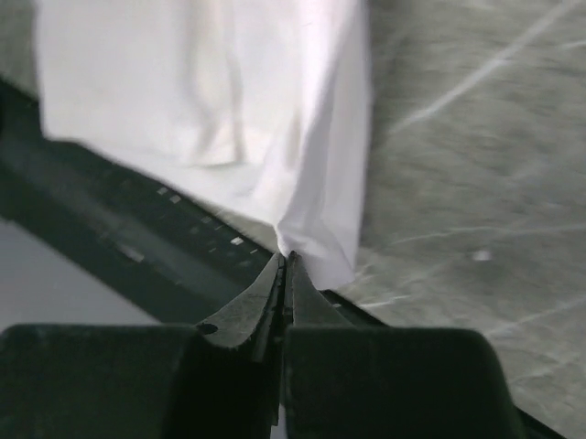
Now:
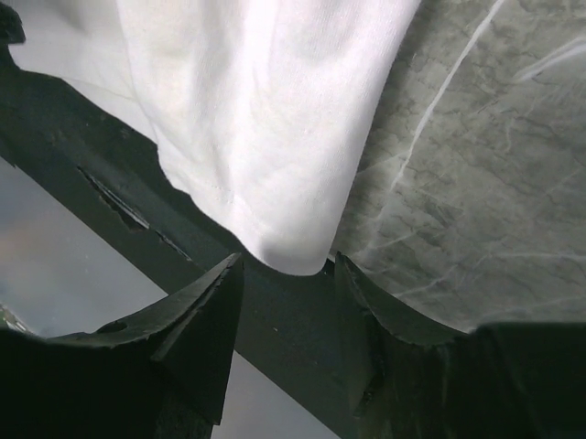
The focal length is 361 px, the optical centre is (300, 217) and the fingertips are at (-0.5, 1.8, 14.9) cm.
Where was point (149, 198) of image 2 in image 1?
[145, 236]
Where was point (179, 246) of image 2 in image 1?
[169, 273]
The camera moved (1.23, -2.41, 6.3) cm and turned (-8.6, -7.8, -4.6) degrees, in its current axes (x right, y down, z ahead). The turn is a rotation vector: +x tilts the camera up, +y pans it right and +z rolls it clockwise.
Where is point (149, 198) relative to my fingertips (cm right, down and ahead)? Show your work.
In image 1: (145, 236)
Lens distortion: small
Without the rotation = (145, 236) rotated by (8.6, 7.8, 4.6) degrees = (201, 172)
Disparity in x = 201 − 149 = 52 px
Pixels from centre = 201 − 300 = -99 px
Depth = (focal length × move right − pixels from centre × move ahead) ÷ disparity = (361 × 1.23 − (-99) × 6.3) ÷ 52 = (444.03 − (-623.7)) ÷ 52 = 1067.73 ÷ 52 = 20.5 cm
Right of the camera = (x − centre x) × depth ÷ focal length = (149 − 300) × 20.5 ÷ 361 = -8.6 cm
Down from the camera = (y − centre y) × depth ÷ focal length = (198 − 217) × 20.5 ÷ 361 = -1.1 cm
From the fingertips = (right, down, depth) − fingertips = (-8.6, -1.1, 20.5) − (-0.5, 1.8, 14.9) = (-8.1, -2.9, 5.6) cm
Would the fingertips close on that exact spot? no
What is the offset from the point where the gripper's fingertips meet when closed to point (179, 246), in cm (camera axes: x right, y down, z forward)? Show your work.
In image 1: (169, 273)
Lens distortion: small
Without the rotation = (169, 273) rotated by (8.6, 7.8, 4.6) degrees = (222, 209)
Disparity in x = 222 − 179 = 43 px
Pixels from centre = 222 − 300 = -78 px
Depth = (focal length × move right − pixels from centre × move ahead) ÷ disparity = (361 × 1.23 − (-78) × 6.3) ÷ 43 = (444.03 − (-491.4)) ÷ 43 = 935.43 ÷ 43 = 21.8 cm
Right of the camera = (x − centre x) × depth ÷ focal length = (179 − 300) × 21.8 ÷ 361 = -7.3 cm
Down from the camera = (y − centre y) × depth ÷ focal length = (246 − 217) × 21.8 ÷ 361 = 1.8 cm
From the fingertips = (right, down, depth) − fingertips = (-7.3, 1.8, 21.8) − (-0.5, 1.8, 14.9) = (-6.8, 0.0, 6.9) cm
Would the fingertips close on that exact spot? no
